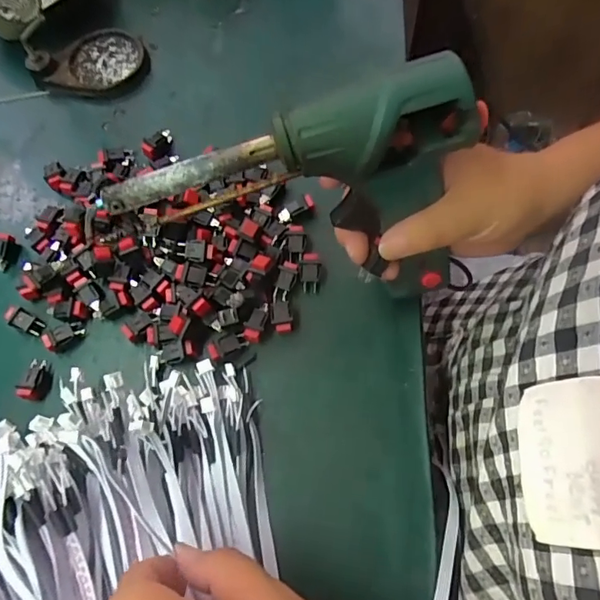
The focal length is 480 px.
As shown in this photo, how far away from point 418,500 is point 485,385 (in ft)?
0.256

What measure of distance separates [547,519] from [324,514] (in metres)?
0.139

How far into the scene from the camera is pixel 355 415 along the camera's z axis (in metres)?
0.296

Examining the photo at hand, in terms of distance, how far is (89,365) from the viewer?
31.7 cm

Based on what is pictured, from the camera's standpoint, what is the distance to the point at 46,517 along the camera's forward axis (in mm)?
236

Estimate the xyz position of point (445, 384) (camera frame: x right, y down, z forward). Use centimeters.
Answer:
(10.6, 6.1, 35.2)

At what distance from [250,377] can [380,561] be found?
5.05 inches

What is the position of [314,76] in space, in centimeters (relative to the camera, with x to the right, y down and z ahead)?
(1.2, -18.5, 40.0)

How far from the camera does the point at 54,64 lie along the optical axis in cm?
39.0

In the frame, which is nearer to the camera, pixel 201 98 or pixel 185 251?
pixel 185 251

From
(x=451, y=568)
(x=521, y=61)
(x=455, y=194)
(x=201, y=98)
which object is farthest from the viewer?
(x=521, y=61)

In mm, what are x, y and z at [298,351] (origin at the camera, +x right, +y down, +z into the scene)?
(-1, 33, 308)

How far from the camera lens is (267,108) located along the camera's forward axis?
405 millimetres

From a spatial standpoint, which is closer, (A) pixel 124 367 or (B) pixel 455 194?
(B) pixel 455 194

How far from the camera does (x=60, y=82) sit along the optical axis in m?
0.387

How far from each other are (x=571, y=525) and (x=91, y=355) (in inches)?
11.03

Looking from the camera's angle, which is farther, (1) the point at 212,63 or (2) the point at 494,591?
(1) the point at 212,63

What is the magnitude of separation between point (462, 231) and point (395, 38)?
232mm

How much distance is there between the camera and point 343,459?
0.291m

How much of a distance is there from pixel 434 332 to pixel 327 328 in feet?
0.421

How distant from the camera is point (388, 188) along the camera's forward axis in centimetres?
24.0

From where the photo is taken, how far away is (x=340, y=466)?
0.290 metres

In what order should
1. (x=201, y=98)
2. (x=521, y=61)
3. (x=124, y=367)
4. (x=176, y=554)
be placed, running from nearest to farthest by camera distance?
(x=176, y=554) < (x=124, y=367) < (x=201, y=98) < (x=521, y=61)
